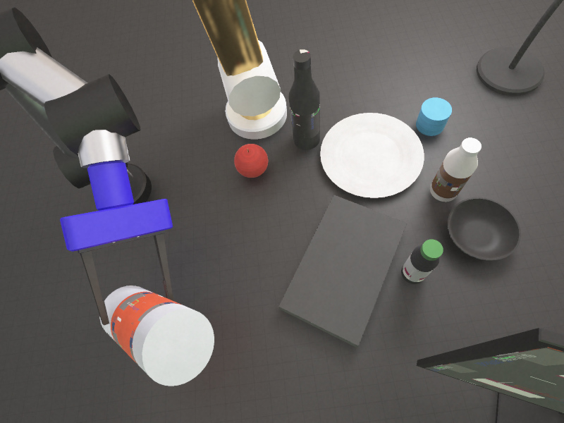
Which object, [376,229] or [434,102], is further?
[434,102]

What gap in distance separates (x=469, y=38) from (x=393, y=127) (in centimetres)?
34.6

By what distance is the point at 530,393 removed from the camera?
405 mm

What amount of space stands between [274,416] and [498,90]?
81.2 cm

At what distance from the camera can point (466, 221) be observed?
700 millimetres

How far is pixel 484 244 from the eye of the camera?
677mm

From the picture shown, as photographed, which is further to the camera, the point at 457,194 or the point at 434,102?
the point at 434,102

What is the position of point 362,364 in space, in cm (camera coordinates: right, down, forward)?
(13.6, 25.7, 61.5)

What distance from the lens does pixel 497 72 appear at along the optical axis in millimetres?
828

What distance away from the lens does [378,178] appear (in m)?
0.759

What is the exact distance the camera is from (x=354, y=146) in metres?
0.798

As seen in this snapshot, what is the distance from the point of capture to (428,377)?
1.959 feet

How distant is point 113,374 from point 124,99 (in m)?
0.472

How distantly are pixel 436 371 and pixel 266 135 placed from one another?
56.7 cm

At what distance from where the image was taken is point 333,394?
1.969ft

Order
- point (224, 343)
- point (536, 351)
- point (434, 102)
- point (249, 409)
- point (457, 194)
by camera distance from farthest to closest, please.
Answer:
point (434, 102) > point (457, 194) > point (224, 343) > point (249, 409) > point (536, 351)

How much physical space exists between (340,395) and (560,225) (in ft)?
1.689

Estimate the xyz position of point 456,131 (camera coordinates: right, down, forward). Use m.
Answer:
(0.379, -0.174, 0.794)

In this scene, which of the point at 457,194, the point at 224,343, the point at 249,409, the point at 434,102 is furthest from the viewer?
the point at 434,102

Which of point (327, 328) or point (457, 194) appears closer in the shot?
point (327, 328)

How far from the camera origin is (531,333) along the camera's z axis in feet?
0.759

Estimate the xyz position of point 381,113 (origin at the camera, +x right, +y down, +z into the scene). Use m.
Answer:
(0.221, -0.218, 0.816)

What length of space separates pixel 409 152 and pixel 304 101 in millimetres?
259
